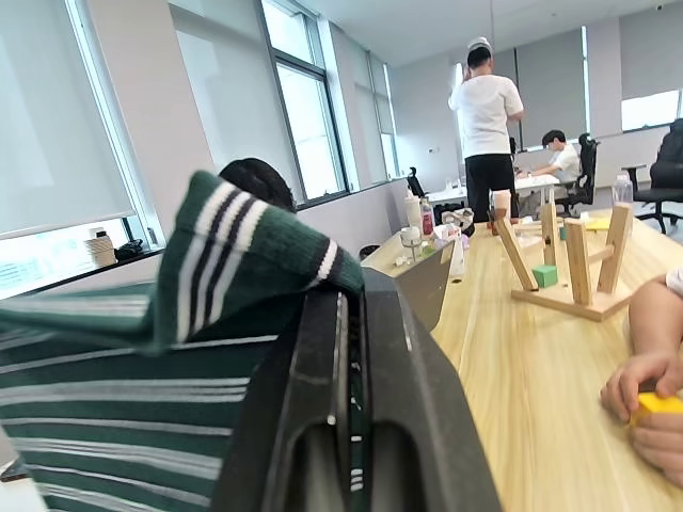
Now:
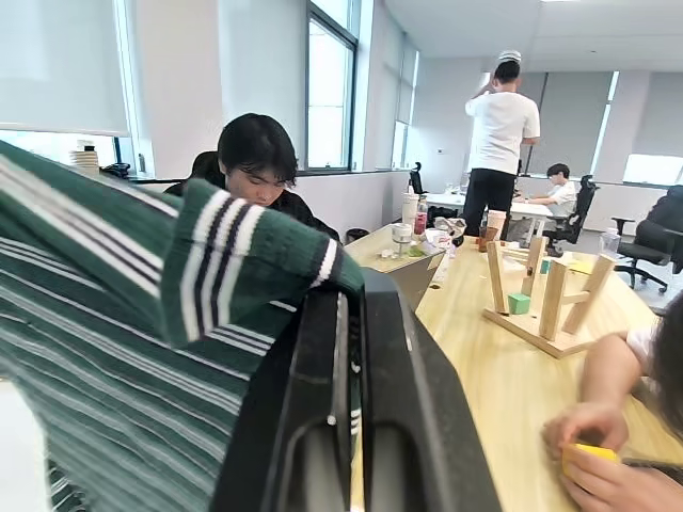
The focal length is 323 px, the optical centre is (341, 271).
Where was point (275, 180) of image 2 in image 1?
hidden
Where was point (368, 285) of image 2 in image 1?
on the gripper
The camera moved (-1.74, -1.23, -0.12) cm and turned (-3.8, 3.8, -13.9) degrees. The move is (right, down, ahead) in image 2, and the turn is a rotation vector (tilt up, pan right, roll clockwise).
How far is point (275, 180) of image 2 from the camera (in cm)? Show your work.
Same point in image 1: hidden, so can't triangulate
Depth ≈ 91.9 cm
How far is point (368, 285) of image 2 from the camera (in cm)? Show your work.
Same point in image 1: it moves with the camera, so can't triangulate
Depth ≈ 8.0 cm
